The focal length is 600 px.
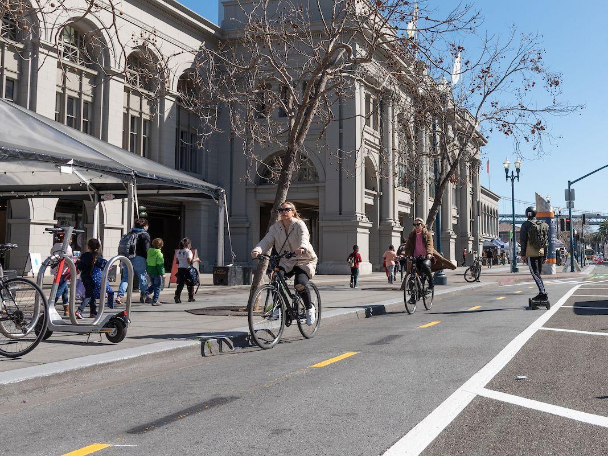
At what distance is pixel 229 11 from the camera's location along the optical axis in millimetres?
35138

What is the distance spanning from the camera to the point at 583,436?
12.9ft

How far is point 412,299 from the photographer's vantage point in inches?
488

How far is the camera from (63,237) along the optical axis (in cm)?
786

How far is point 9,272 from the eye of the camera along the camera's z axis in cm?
712

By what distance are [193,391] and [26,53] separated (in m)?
22.3

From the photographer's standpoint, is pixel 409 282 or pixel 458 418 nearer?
pixel 458 418

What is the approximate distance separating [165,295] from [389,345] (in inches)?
393

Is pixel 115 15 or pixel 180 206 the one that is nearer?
pixel 115 15

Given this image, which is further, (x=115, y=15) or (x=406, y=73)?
(x=406, y=73)

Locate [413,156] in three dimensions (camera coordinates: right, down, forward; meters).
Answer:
(3.97, -2.58, 21.80)

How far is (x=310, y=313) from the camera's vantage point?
8.45 meters

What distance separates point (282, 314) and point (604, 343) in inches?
169

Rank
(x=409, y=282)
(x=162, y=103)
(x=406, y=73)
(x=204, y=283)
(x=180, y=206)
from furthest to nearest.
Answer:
(x=180, y=206), (x=162, y=103), (x=204, y=283), (x=406, y=73), (x=409, y=282)

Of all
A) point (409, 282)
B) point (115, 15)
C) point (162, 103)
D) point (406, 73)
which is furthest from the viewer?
point (162, 103)

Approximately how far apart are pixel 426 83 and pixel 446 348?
1209 centimetres

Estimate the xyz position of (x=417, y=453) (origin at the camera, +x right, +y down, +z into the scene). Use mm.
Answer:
(681, 1352, 3607)

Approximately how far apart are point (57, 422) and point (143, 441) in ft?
3.16

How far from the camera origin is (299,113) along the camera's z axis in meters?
12.5

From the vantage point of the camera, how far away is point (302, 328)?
28.3 ft

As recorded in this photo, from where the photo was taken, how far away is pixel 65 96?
83.3 ft

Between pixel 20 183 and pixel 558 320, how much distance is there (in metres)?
12.7

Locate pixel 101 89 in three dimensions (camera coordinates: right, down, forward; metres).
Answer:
(-9.20, -6.27, 27.29)
